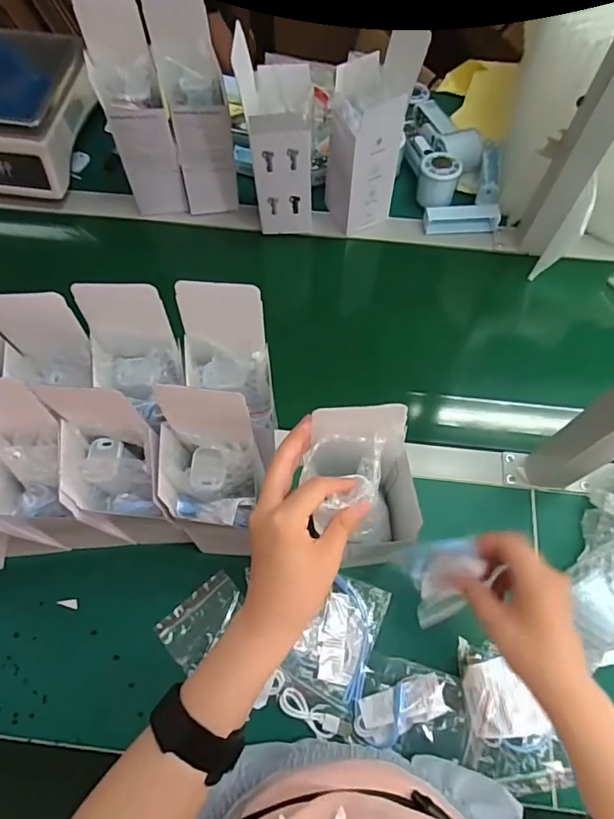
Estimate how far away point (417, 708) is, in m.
0.479
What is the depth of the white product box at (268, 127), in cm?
63.0
